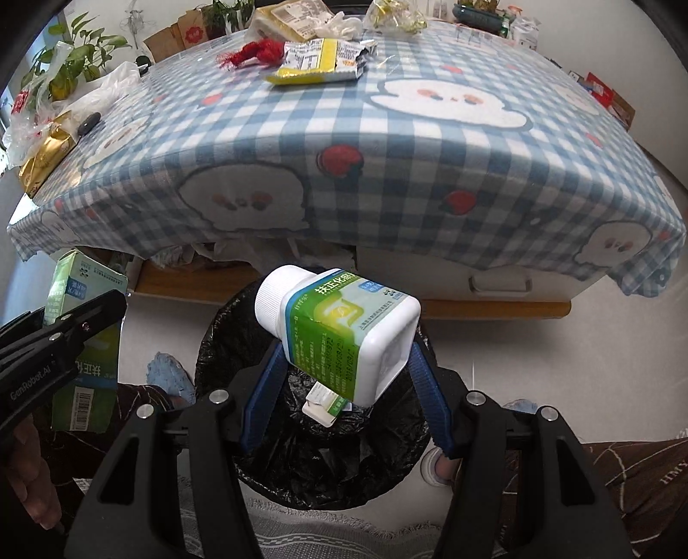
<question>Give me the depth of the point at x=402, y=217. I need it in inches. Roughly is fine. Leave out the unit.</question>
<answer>7</answer>
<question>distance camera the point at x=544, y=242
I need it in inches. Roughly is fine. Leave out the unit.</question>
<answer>7</answer>
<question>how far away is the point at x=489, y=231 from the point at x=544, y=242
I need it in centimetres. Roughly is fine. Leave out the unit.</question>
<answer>6</answer>
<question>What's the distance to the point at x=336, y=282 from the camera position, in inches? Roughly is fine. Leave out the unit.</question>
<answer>4</answer>
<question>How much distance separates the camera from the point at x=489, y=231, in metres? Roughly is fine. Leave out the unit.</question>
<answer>0.18</answer>
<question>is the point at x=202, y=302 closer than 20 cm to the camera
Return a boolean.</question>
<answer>false</answer>
